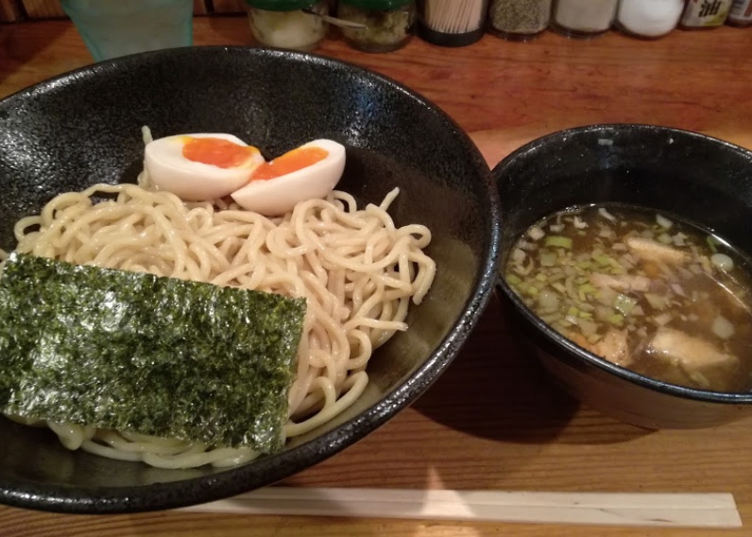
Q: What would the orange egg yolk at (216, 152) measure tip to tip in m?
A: 0.033m
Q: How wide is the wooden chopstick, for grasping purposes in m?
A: 0.012m
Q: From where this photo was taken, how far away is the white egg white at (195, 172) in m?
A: 0.388m
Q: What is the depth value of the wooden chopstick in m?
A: 0.343m
